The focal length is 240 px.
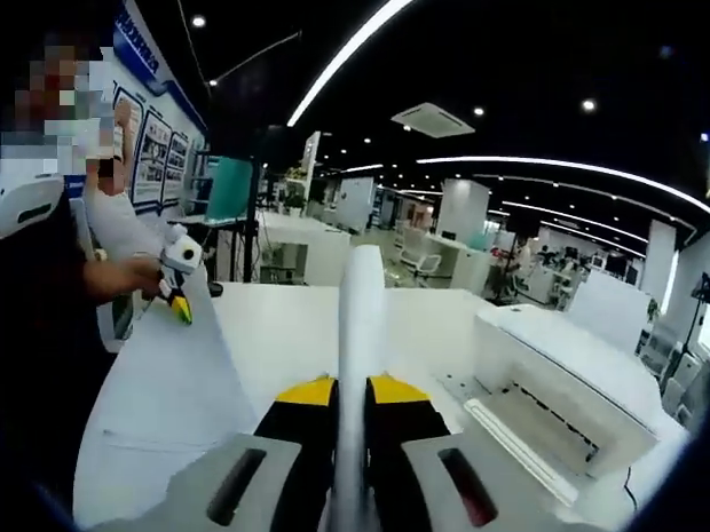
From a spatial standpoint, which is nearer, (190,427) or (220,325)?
(190,427)

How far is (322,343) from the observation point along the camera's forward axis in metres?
0.456

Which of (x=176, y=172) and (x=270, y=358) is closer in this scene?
(x=270, y=358)

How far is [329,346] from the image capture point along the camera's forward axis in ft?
1.477

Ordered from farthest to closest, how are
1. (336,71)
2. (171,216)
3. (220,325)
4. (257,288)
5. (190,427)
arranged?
(171,216), (336,71), (257,288), (220,325), (190,427)

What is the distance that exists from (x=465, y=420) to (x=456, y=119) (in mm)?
3286

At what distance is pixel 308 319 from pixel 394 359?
217 millimetres

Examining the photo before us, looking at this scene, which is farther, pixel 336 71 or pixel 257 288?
pixel 336 71

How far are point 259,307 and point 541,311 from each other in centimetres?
65.9

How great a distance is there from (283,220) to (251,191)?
1.772 metres

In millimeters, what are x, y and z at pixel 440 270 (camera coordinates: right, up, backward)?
(1405, -73, -3801)

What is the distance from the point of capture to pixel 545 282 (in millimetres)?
3571

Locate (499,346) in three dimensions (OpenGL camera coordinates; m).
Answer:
(0.223, -0.122, -0.307)

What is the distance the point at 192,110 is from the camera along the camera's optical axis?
2.757 meters

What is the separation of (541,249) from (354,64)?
5003 millimetres

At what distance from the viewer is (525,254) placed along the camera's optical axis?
319.7 centimetres

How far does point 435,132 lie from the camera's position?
3118 mm

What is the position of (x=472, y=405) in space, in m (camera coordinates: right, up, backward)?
(0.176, -0.208, -0.284)

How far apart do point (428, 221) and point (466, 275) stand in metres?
2.340

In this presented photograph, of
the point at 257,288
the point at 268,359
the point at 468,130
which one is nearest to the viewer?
the point at 268,359

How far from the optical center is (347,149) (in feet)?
16.541

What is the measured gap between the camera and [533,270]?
3428 millimetres

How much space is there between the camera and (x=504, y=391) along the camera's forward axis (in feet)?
1.105
